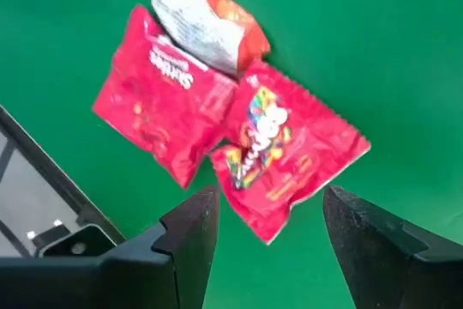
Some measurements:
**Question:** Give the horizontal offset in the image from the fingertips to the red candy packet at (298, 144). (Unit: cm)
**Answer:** Close to 1.3 centimetres right.

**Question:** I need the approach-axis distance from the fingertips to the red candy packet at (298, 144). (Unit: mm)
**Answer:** The red candy packet at (298, 144): 39 millimetres.

